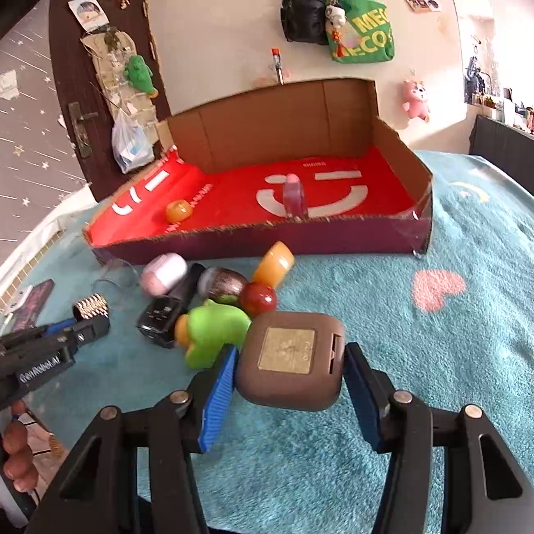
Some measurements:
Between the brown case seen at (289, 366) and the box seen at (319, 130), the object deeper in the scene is the box.
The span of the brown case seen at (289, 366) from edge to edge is 47 millimeters.
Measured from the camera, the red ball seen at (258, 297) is 163 millimeters away.
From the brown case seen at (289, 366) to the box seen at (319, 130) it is 375 millimeters.
